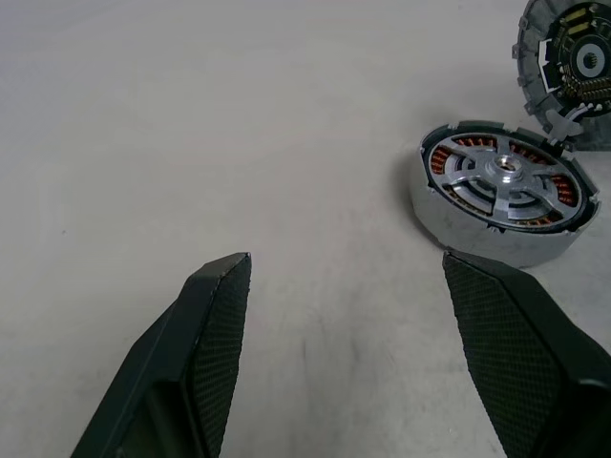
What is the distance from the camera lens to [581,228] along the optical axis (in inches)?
7.03

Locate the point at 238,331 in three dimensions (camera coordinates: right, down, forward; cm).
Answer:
(-1.6, 2.3, 8.7)

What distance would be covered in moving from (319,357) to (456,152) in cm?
14.2

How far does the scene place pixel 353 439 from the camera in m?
0.132

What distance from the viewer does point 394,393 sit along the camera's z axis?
143mm

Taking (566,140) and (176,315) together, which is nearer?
(176,315)

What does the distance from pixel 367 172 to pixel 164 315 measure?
0.187 metres

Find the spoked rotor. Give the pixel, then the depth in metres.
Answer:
[503,179], 0.199 metres

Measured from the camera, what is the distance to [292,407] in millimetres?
138

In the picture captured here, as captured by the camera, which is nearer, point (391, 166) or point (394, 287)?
point (394, 287)

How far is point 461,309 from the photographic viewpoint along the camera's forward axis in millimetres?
94

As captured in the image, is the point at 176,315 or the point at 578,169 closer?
the point at 176,315

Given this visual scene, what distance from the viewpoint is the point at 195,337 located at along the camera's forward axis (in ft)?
0.209

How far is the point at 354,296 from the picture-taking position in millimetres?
172

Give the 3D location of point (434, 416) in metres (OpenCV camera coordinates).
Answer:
(0.048, 0.069, 0.137)

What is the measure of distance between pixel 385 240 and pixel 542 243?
76mm

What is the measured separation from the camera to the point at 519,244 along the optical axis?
0.184 metres

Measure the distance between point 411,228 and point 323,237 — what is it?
51 millimetres
